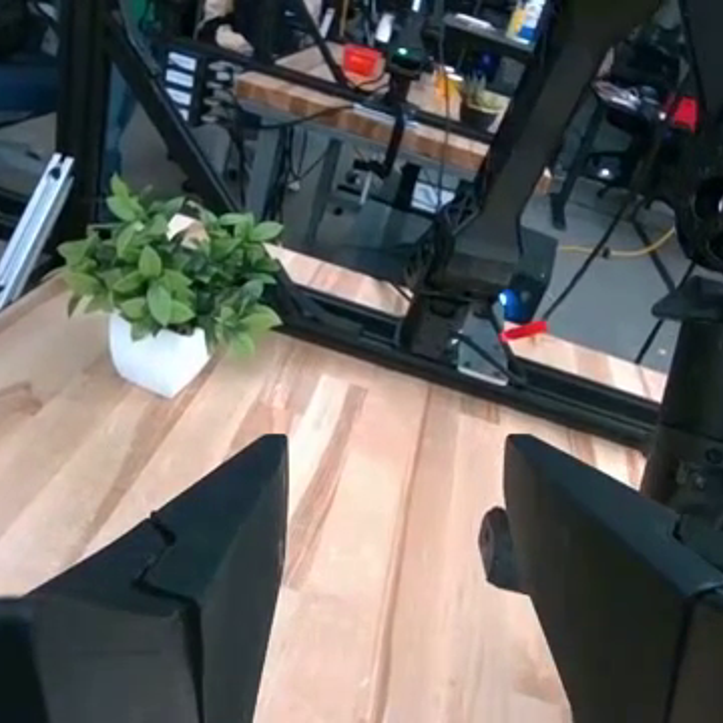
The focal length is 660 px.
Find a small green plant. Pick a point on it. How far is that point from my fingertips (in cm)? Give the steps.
Where the fingertips would meet: at (411, 468), depth ~ 10.9 cm
Small green plant: at (181, 282), depth ~ 43.1 cm
Ahead = object depth - fingertip depth = 43.1 - 10.9 = 32.2 cm
Right of the fingertips ~ -12.0 cm
Down from the fingertips ~ -6.8 cm
Total distance = sqrt(ahead**2 + right**2 + down**2) = sqrt(32.2**2 + (-12.0)**2 + (-6.8)**2) = 35.0 cm
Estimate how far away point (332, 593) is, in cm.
40.3
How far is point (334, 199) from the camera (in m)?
2.841
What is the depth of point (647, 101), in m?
3.609
